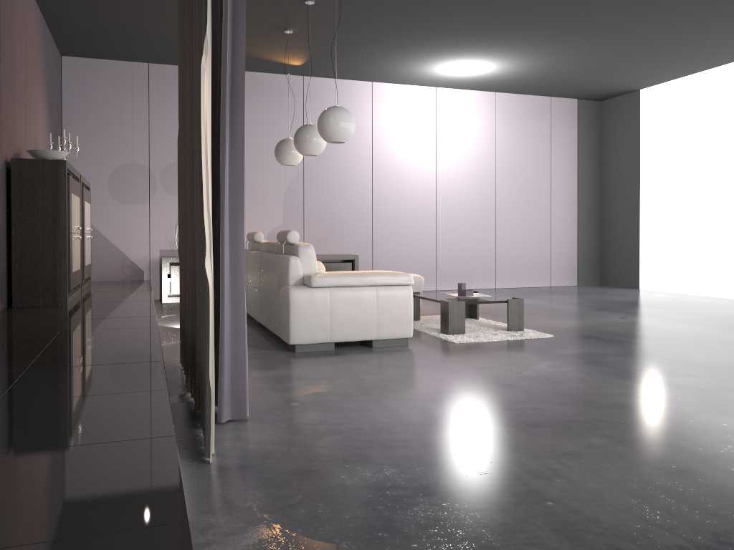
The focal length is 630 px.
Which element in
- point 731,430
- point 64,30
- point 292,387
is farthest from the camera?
point 64,30

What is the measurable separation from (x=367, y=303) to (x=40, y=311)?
2241mm

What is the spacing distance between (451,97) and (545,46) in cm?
222

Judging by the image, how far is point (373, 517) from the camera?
1822 millimetres

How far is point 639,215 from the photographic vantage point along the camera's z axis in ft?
31.4

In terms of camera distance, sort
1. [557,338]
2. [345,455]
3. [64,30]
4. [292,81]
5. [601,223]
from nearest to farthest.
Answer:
[345,455]
[557,338]
[64,30]
[292,81]
[601,223]

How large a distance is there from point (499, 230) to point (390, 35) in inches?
153

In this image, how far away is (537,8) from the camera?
613 centimetres

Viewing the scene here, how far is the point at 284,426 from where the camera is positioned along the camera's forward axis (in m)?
2.69

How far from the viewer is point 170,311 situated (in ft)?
22.3

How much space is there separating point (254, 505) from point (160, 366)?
0.81 metres

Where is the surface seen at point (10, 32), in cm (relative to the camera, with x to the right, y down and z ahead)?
(-267, -158, 475)

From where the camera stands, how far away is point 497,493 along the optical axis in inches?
78.4

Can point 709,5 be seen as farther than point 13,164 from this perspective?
Yes

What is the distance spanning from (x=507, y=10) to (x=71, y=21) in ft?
14.3

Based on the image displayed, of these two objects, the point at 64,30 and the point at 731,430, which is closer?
the point at 731,430

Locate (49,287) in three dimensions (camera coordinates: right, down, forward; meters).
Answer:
(-2.32, 0.32, 4.65)

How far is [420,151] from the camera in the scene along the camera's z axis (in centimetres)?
927

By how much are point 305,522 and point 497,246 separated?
8.25 m

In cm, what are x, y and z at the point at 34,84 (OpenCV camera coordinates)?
(-304, -146, 581)

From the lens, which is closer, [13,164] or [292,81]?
[13,164]

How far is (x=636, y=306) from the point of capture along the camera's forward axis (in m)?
7.27

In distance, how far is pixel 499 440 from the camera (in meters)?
2.50
